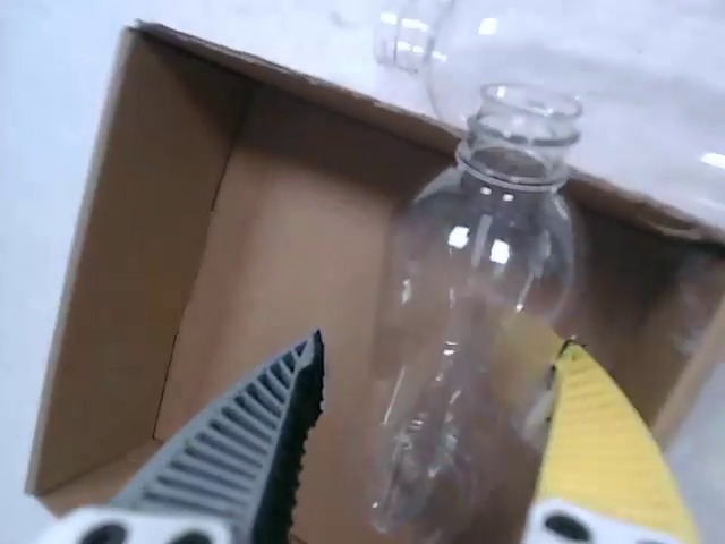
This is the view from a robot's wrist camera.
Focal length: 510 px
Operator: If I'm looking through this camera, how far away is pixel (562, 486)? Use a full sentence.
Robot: The camera sees pixel (562, 486) at a depth of 8.3 cm.
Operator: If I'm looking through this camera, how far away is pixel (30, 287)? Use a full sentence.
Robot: The camera sees pixel (30, 287) at a depth of 22.6 cm.
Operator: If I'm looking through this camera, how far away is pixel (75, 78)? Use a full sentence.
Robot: The camera sees pixel (75, 78) at a depth of 20.9 cm.
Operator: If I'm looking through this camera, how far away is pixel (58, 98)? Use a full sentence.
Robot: The camera sees pixel (58, 98) at a depth of 21.3 cm.
